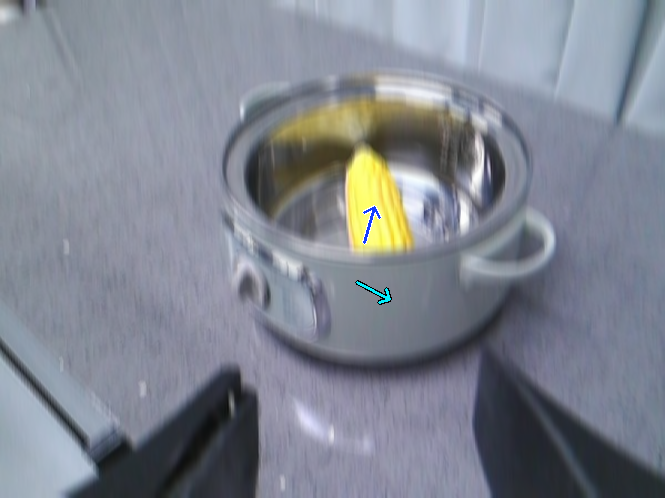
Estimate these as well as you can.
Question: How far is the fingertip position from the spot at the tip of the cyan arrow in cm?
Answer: 24.8

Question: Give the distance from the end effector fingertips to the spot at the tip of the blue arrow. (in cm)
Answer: 33.0

